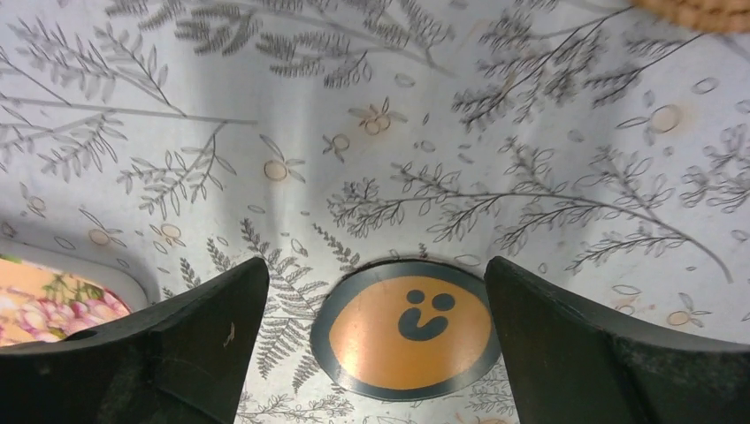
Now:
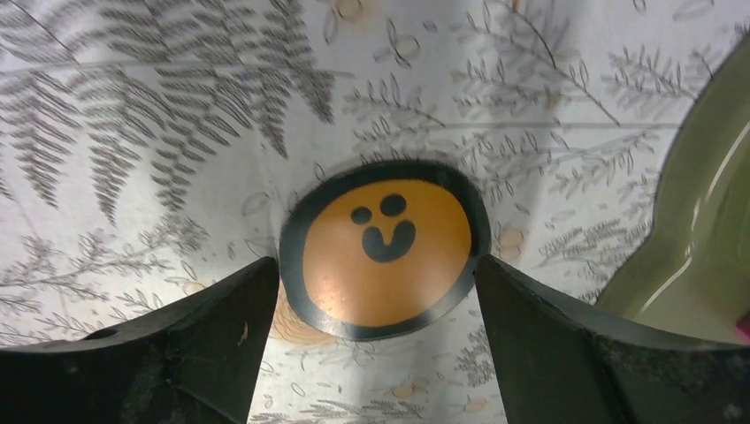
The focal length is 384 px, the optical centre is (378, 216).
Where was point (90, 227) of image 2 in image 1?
[280, 392]
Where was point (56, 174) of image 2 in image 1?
[275, 364]
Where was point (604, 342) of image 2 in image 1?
on the gripper
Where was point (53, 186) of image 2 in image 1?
[270, 369]
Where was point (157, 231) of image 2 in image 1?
[322, 402]
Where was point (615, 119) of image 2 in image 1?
hidden
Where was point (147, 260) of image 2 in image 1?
[307, 415]
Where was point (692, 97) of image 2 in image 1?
hidden
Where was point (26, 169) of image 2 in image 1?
[259, 358]
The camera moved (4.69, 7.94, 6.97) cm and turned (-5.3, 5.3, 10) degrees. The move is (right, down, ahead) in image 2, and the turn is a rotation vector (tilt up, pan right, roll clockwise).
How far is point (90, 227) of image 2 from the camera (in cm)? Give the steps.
Same point in image 1: (280, 392)
Lens distortion: small
Without the rotation = (280, 392) rotated by (5.3, -5.3, -10) degrees = (275, 371)
Parallax in x = 275 - 90 = 185 px
Pixels from centre = 275 - 378 = -103 px
Depth = (focal length * move right - pixels from centre * move ahead) / parallax = (384 * 4.69 - (-103) * 6.97) / 185 = (1800.96 - (-717.91)) / 185 = 2518.87 / 185 = 13.6 cm
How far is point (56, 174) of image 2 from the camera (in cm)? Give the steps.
Same point in image 1: (275, 364)
Lens distortion: small
Without the rotation = (275, 364) rotated by (5.3, -5.3, -10) degrees = (265, 346)
Parallax in x = 265 - 56 = 209 px
Pixels from centre = 265 - 378 = -113 px
Depth = (focal length * move right - pixels from centre * move ahead) / parallax = (384 * 4.69 - (-113) * 6.97) / 209 = (1800.96 - (-787.61)) / 209 = 2588.57 / 209 = 12.4 cm
